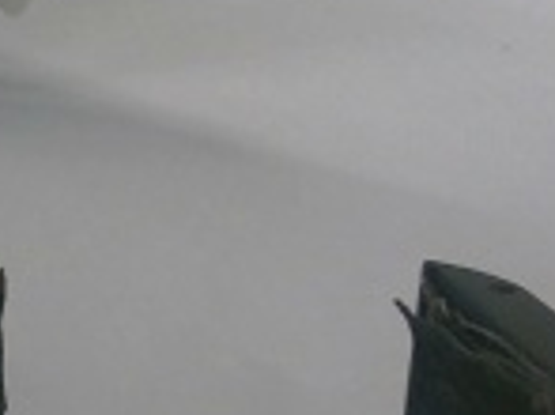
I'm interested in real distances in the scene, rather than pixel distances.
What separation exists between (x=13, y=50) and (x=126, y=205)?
0.10m

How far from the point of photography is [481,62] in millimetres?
341

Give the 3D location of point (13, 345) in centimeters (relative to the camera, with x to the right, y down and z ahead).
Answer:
(-5.7, 3.0, 17.1)

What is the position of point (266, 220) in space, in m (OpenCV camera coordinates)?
(-0.004, 0.004, 0.227)

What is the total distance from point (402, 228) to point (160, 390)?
94 mm

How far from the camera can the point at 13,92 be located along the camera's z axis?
26.5 cm

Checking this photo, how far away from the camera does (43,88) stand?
0.27 metres

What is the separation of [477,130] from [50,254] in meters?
0.16

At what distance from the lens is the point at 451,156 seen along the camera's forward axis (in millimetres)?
273

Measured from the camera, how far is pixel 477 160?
272 millimetres

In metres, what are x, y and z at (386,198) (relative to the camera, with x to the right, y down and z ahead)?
(0.030, -0.002, 0.246)

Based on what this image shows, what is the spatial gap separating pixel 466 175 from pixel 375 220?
4.3 cm

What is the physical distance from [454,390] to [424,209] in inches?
6.20

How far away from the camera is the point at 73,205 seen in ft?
0.71

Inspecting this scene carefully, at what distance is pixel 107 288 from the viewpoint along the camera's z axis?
0.19 metres

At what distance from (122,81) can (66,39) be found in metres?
0.04

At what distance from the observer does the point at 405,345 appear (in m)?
0.19

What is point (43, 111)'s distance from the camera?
257 mm
